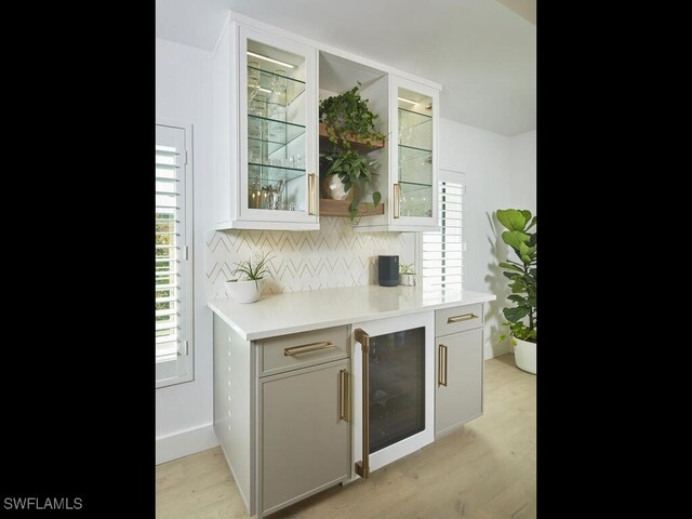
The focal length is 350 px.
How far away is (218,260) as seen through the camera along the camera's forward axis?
2.03 m

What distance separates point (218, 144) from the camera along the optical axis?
1888mm

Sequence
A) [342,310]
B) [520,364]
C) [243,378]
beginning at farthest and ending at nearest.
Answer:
[520,364] → [342,310] → [243,378]

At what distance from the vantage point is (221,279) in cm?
204

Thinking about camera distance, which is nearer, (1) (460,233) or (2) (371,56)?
(2) (371,56)

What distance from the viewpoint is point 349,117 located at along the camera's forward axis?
2076 millimetres

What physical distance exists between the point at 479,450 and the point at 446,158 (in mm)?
2354

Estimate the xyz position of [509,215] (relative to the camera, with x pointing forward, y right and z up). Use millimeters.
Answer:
(3350, 1557, 416)

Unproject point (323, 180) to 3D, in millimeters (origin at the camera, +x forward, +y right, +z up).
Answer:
(2123, -133, 479)

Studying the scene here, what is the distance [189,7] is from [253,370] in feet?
5.39

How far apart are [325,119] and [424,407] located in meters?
1.72

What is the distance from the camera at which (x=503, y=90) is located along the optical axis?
2.58 metres

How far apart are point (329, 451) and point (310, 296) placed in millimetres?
853

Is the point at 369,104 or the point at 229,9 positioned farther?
the point at 369,104

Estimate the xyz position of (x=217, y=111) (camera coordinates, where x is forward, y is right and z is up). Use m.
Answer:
(1.91, -0.69, 0.80)

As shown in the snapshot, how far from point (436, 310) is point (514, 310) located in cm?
168

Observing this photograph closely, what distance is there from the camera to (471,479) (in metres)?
1.80

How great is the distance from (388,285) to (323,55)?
151 cm

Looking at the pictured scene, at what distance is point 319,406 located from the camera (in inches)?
60.1

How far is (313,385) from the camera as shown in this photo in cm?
151

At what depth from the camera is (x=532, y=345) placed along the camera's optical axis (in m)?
3.09

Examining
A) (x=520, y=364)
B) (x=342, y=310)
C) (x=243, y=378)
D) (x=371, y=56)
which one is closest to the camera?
(x=243, y=378)

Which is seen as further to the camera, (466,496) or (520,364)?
(520,364)
